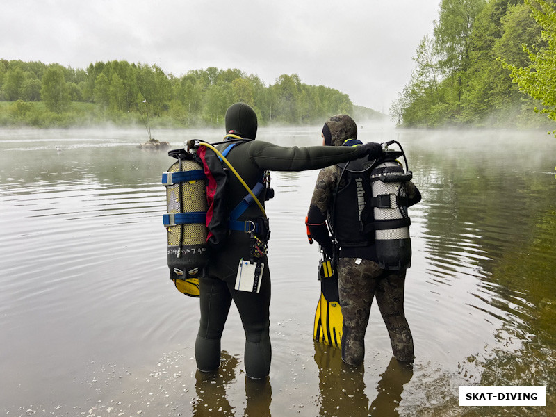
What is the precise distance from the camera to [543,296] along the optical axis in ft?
17.1

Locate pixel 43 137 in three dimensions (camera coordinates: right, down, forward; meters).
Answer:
(-40.66, -12.35, 74.25)

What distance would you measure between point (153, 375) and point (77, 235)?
6.16 metres

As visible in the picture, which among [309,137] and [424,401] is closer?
[424,401]

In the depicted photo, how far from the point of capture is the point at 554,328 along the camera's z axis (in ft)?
14.4

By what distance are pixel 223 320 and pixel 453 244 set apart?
18.5ft

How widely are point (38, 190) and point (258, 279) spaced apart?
1539 centimetres

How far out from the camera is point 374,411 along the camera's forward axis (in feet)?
10.6

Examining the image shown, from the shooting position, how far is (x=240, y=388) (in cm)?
355

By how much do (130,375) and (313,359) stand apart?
1.65m

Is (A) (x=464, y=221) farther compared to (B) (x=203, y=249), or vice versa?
(A) (x=464, y=221)

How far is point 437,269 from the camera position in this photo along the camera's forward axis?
21.2 ft

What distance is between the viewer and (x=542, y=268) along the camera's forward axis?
6.23 metres

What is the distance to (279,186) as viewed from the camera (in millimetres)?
17062

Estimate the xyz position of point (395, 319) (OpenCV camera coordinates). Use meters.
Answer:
(0.96, 0.91, 3.52)

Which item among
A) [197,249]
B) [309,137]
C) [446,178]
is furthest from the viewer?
[309,137]

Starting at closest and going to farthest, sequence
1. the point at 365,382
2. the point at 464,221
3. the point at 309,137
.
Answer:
the point at 365,382
the point at 464,221
the point at 309,137

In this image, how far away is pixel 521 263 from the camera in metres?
6.49

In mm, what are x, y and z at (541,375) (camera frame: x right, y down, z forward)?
(2159, 1372, 3516)

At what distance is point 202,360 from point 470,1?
6291 centimetres

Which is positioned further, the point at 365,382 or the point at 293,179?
the point at 293,179

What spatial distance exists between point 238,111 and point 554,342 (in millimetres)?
3651

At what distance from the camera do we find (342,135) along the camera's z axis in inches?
137
